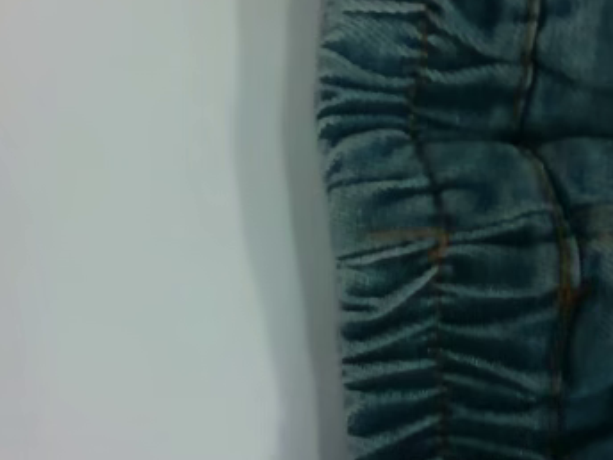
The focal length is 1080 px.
(1) The spot at pixel (437, 118) is how far from the camera?
Solution: Approximately 8.1 inches.
(2) What's the depth to the waist located at (428, 328)?
Solution: It's 7.8 inches away.
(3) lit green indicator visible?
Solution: No.
